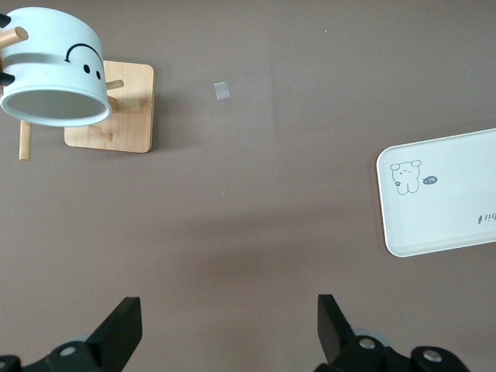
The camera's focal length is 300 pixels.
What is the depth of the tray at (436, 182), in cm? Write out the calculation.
True span ~ 21.7 cm
Edge pixels: (432, 139), (450, 248)
Span in pixels = sqrt((450 - 432)**2 + (248 - 139)**2) = 110 px
Depth = focal length * true span / span in pixels = 300 * 21.7 / 110 = 59.2 cm
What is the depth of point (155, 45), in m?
0.545
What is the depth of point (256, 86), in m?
0.553
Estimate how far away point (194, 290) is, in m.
0.602
